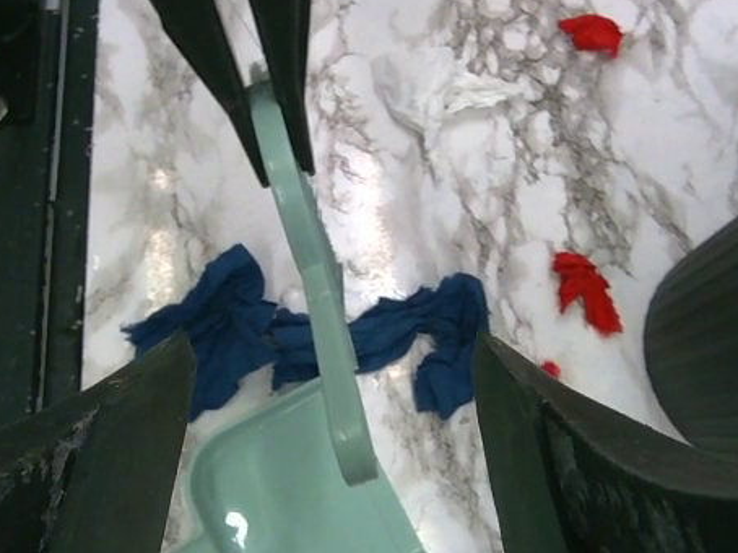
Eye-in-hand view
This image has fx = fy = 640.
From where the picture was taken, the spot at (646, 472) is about seventy-three millimetres away.
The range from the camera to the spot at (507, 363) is one hundred twenty-two millimetres.
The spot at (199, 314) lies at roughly four hundred sixty millimetres from the camera.
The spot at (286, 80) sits two hundred eight millimetres from the camera.
